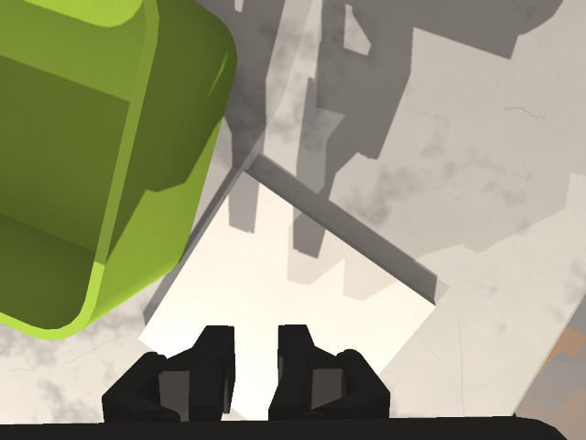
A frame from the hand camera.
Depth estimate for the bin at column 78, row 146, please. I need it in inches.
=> 7.7
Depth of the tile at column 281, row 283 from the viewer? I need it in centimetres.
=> 18.5
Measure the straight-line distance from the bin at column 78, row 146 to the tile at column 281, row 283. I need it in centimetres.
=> 10.8
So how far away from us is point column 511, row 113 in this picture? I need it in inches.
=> 6.4
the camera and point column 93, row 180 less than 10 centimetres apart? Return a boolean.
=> false
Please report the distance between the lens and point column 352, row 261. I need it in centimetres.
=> 17.7
